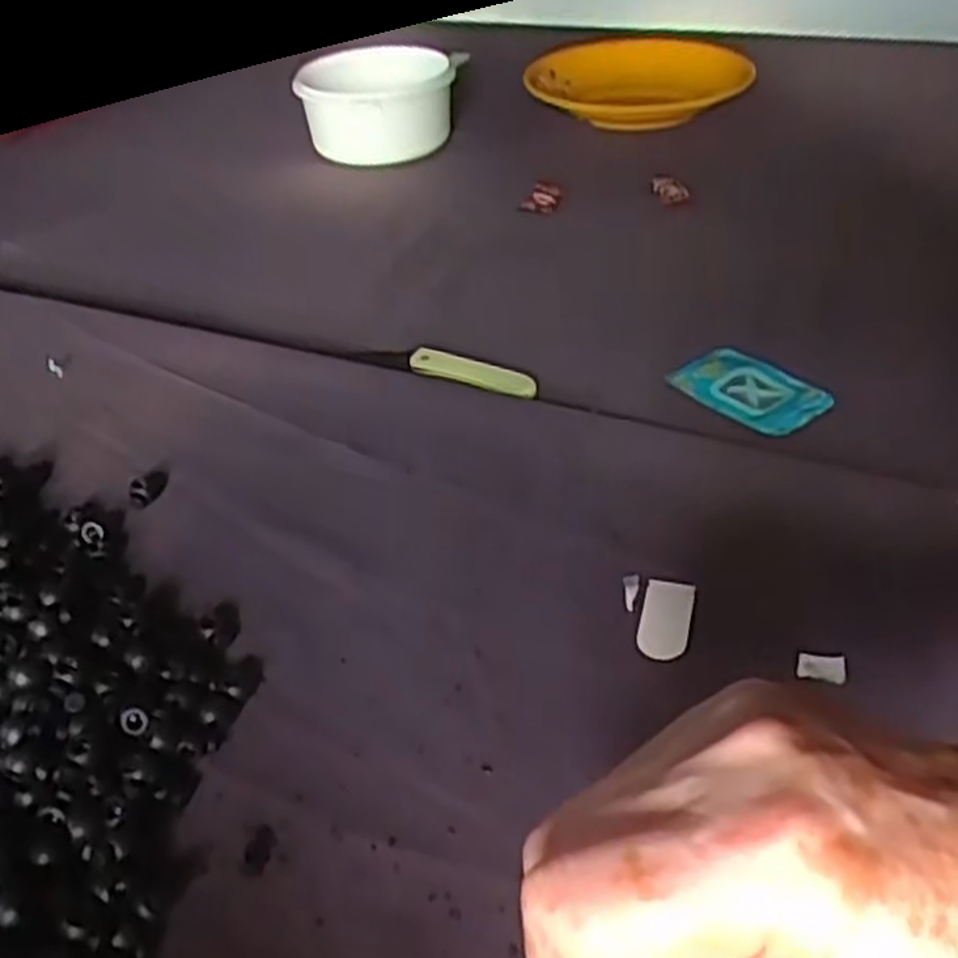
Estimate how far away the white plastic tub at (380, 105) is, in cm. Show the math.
Edges: (291, 89), (452, 89)
Real span ≈ 16.0 cm
Span in the image = 452 - 291 = 161 px
Focal length ≈ 980 px
Distance from the camera = focal length * real span / span in the image = 980 * 16.0 / 161 = 97.4 cm
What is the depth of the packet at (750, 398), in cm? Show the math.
Edges: (667, 378), (833, 404)
Real span ≈ 11.1 cm
Span in the image = sqrt((833 - 667)^2 + (404 - 378)^2) = 168 px
Distance from the camera = focal length * real span / span in the image = 980 * 11.1 / 168 = 64.8 cm
